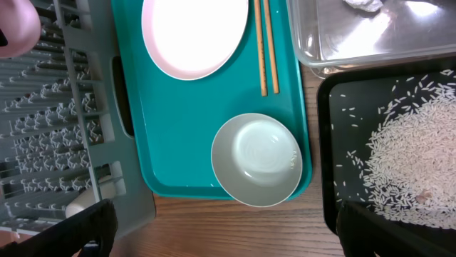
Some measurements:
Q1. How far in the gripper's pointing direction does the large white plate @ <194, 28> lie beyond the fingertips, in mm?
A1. Close to 314mm.

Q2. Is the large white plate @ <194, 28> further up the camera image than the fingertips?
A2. Yes.

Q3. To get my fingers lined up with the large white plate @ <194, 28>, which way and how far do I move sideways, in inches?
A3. Around 2.0in to the left.

